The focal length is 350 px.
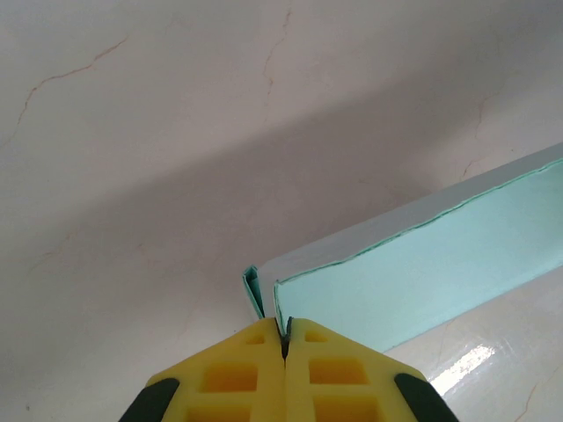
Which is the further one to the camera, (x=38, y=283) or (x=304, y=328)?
(x=38, y=283)

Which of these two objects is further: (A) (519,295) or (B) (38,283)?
(A) (519,295)

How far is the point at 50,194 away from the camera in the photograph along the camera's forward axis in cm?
21.0

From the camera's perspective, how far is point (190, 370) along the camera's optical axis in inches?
2.59

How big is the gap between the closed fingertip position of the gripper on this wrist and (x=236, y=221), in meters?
0.132

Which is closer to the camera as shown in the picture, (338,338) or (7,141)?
(338,338)

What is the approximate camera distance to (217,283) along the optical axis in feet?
0.684

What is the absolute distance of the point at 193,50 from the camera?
248 millimetres

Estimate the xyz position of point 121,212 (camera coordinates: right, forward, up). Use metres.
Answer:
(-0.099, 0.212, -0.001)

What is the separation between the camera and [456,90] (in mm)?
268

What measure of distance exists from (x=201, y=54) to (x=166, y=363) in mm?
206

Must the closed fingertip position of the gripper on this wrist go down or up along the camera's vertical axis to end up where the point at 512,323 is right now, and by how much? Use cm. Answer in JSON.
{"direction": "down", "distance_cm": 4.0}

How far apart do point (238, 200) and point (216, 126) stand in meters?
0.055

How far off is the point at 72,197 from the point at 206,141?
8.9 centimetres

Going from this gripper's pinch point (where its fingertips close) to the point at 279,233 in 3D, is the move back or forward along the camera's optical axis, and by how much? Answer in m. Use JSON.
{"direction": "forward", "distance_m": 0.127}

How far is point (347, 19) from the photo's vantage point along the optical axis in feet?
0.893

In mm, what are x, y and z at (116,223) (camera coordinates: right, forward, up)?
(-101, 210, -8)

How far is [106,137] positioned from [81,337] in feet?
0.402

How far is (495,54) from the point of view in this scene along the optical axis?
0.924 ft

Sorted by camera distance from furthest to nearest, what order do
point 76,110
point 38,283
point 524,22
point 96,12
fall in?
point 524,22 > point 96,12 > point 76,110 > point 38,283

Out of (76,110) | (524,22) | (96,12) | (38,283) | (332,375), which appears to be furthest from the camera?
(524,22)

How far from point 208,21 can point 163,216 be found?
0.498ft

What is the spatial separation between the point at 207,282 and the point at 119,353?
61 mm

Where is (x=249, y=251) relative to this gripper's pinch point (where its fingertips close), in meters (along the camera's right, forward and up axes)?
(-0.022, 0.122, 0.009)

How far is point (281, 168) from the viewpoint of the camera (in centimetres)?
23.3

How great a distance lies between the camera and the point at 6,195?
0.677ft

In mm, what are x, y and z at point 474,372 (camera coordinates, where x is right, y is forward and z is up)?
(120, 214, -101)
